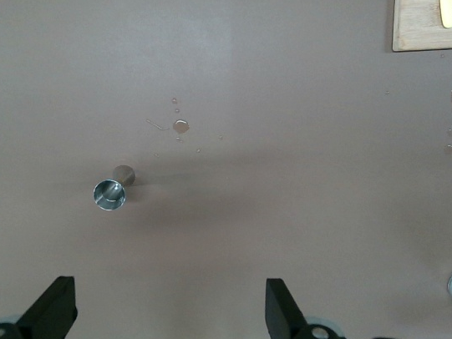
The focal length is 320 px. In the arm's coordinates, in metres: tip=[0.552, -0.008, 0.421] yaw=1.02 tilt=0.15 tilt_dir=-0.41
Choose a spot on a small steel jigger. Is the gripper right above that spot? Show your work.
Small steel jigger: at (109, 194)
Going straight down, the gripper lands at: (181, 139)
Gap right in the image ≈ -0.112 m
Gap up in the image ≈ -0.068 m
Image right, in the arm's axes = (cos(yaw), sin(yaw)) = (cos(1.02), sin(1.02)) = (0.523, 0.852)
Image up, in the arm's axes = (-sin(yaw), cos(yaw)) = (-0.852, 0.523)
Move = gap right · image right + gap up · image up = -0.112 · (0.523, 0.852) + (-0.068) · (-0.852, 0.523) = (-0.001, -0.131) m
New position = tip + move = (0.552, -0.008) + (-0.001, -0.131) = (0.551, -0.139) m
Distance to move = √((-0.001)² + (-0.131)²) = 0.131 m
Lined up (within 0.02 m)? 0.131 ≥ 0.02, so no
